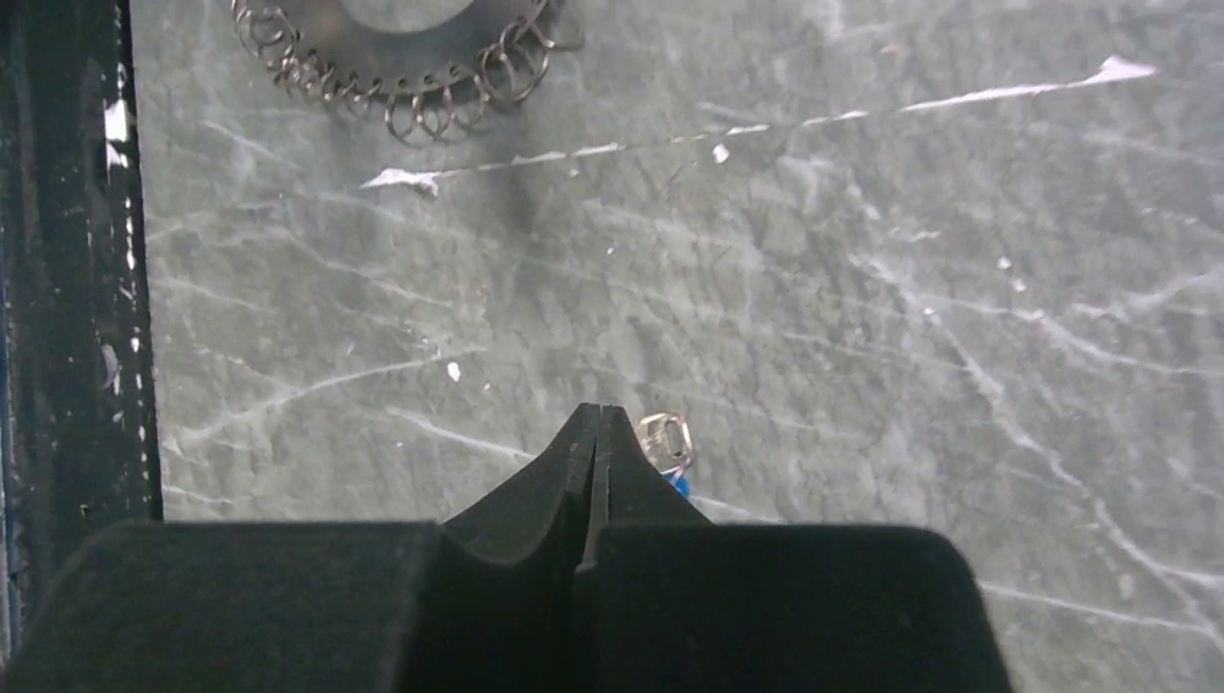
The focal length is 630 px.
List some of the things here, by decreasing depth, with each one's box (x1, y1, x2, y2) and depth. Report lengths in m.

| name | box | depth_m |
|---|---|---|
| small metal ring | [319, 62, 342, 104] | 0.273 |
| metal ring with coils | [231, 0, 583, 141] | 0.269 |
| small metal ring | [478, 46, 515, 107] | 0.267 |

